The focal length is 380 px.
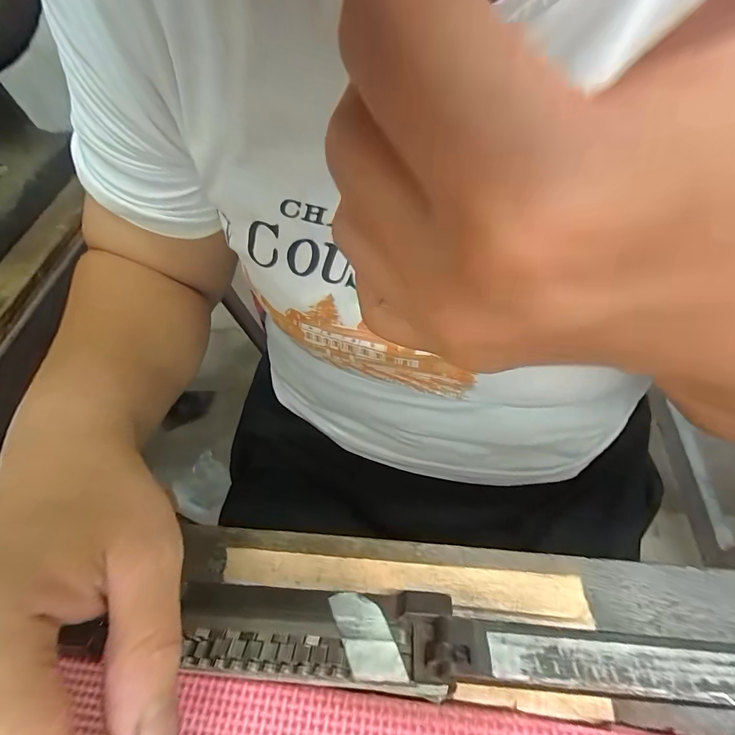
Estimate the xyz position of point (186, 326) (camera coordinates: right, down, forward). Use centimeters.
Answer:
(-12.6, -2.8, 26.2)

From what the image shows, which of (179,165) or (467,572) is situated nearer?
(467,572)

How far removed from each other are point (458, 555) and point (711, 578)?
114mm

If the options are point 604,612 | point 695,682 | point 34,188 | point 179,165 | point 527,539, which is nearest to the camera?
point 695,682

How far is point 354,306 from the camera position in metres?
0.201

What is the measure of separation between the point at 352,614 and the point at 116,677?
0.089 m

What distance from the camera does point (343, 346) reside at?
0.724 ft

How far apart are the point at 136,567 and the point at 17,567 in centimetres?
3.0

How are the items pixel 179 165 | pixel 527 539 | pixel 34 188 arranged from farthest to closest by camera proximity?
pixel 34 188 > pixel 527 539 > pixel 179 165

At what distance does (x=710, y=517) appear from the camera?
0.662 m

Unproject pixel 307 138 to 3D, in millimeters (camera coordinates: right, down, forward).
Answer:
(-27, -103, 170)

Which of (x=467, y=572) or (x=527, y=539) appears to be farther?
(x=527, y=539)

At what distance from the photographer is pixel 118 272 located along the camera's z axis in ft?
0.854

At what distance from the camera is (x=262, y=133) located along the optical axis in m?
0.167

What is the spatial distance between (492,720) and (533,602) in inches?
1.93

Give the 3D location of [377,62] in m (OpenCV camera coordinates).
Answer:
(0.002, -0.046, 0.057)

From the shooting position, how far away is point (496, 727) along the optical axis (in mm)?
145

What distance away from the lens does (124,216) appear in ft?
0.766

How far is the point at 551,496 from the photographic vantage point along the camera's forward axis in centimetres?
32.3

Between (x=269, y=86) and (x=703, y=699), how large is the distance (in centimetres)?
29.0

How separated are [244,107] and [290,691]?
24.9 cm

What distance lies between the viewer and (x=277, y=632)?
164 millimetres

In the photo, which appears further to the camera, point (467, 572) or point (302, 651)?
point (467, 572)
